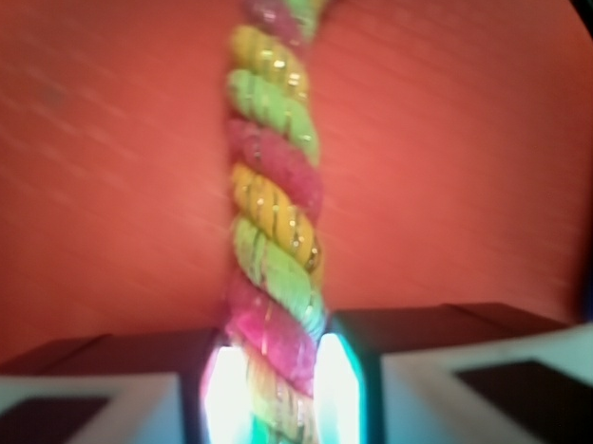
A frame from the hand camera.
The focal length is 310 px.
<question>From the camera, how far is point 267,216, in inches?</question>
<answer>2.4 in.</answer>
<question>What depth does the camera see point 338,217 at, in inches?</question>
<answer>2.9 in.</answer>
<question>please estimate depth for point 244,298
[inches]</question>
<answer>2.5 in.</answer>
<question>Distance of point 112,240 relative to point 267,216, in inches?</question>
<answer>1.3 in.</answer>
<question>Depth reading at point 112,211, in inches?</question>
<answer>2.5 in.</answer>
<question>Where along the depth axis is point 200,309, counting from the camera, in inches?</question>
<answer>2.6 in.</answer>
